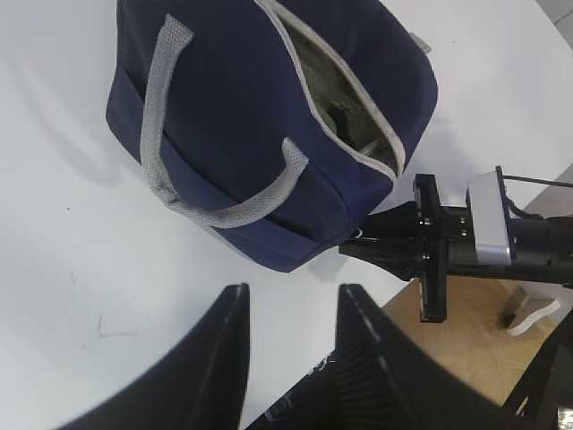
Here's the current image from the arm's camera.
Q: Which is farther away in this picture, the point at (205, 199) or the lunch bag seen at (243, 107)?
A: Farther: the point at (205, 199)
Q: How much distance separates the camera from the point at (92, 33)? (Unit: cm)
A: 46.4 centimetres, roughly.
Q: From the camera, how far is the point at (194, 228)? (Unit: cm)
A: 44.2 centimetres.
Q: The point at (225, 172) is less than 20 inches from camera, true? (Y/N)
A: Y
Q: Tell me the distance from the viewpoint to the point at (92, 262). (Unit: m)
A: Around 0.406 metres.
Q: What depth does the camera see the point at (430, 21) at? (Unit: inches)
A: About 25.0 inches.
